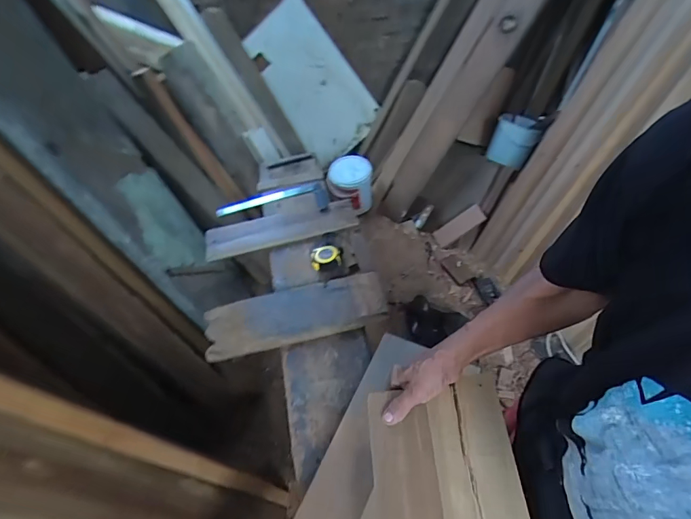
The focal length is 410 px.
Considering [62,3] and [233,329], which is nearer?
[233,329]

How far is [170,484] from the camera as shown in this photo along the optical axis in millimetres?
758

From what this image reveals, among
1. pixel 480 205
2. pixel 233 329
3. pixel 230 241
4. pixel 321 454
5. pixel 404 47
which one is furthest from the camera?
pixel 404 47

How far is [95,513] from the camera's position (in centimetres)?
62.6

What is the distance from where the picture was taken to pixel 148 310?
1.04 meters

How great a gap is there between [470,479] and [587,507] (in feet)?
0.64

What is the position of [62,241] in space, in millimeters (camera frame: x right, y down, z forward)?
(-593, -38, 854)

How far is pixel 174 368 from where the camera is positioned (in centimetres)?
109.4

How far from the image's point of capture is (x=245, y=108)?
1.49 meters

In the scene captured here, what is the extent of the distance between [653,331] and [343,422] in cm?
56.0

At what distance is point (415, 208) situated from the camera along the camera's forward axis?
76.20 inches

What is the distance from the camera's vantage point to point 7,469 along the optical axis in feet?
1.74

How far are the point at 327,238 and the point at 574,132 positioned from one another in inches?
39.74

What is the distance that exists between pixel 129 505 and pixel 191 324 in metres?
0.54

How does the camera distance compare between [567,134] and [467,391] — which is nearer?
[467,391]

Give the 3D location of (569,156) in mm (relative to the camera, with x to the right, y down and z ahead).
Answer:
(782, -360, 1423)

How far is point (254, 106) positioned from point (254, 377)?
962 mm

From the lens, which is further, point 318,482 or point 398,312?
point 398,312

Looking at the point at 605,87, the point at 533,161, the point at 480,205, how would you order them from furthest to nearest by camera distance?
the point at 480,205, the point at 533,161, the point at 605,87

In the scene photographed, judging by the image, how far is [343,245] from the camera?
0.98 meters

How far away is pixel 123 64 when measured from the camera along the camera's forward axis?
3.879 ft

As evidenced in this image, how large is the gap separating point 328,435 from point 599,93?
4.503ft

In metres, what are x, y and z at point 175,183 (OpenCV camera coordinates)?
(-0.505, -0.227, 1.209)
